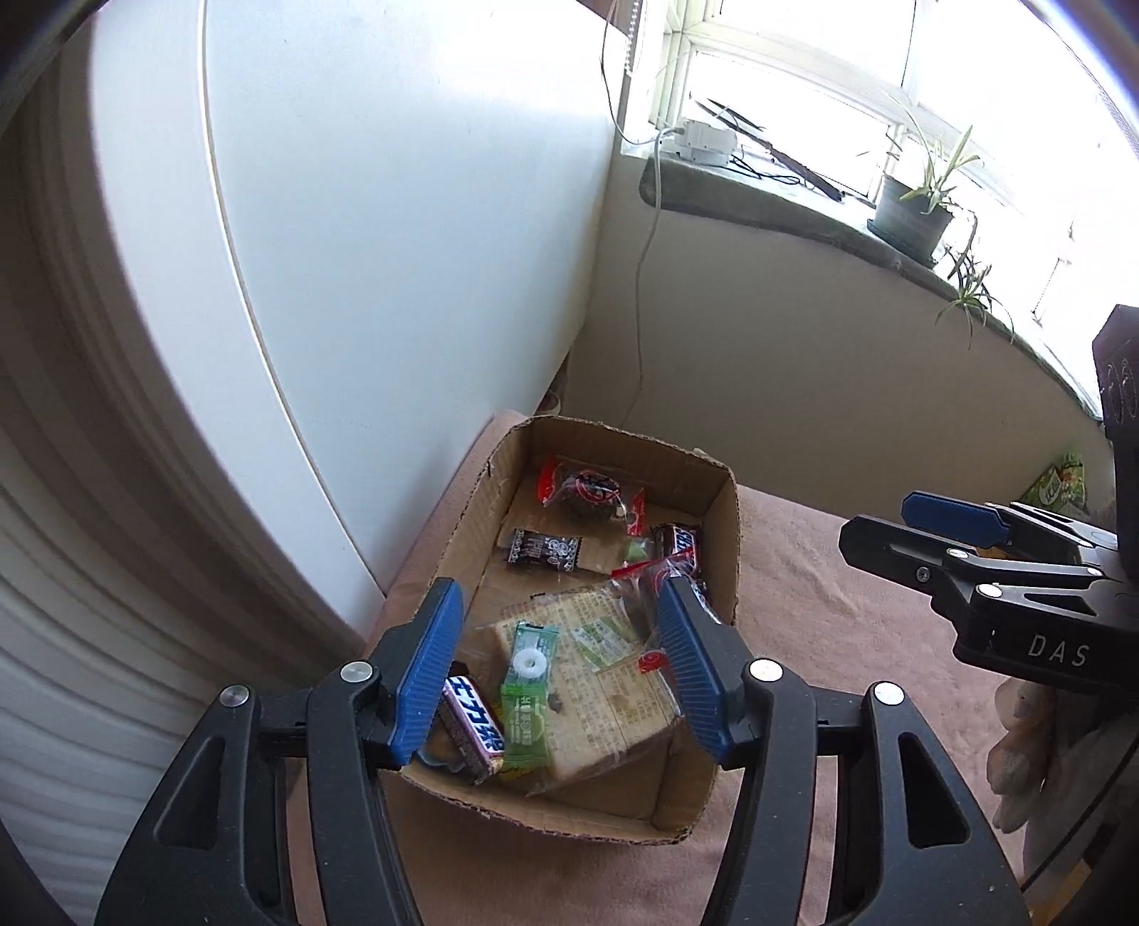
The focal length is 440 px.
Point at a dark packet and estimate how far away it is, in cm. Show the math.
Location: (545, 549)
Edge pixels: (510, 546), (579, 556)
Span in pixels = √((579 − 510)² + (556 − 546)²) = 70 px
True span ≈ 4.9 cm
Distance from the camera = focal length × true span ÷ span in pixels = 440 × 4.9 ÷ 70 = 30.8 cm
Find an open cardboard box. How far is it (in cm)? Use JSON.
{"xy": [720, 528], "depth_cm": 30.2}
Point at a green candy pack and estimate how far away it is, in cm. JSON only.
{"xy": [527, 684], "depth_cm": 21.6}
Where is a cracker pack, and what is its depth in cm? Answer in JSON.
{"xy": [606, 684], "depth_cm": 22.3}
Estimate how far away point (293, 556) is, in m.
0.17
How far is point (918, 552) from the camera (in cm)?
10.0
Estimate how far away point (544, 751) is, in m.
0.19
